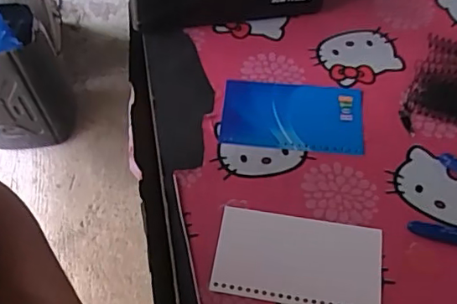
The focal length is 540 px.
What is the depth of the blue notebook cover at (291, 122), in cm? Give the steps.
Endpoints: (222, 112), (363, 122)
Physical size ~ 13.1 cm
Size in the image = sqrt((363 - 222)**2 + (122 - 112)**2) = 141 px
Distance = focal length * physical size / size in the image = 540 * 13.1 / 141 = 50.2 cm
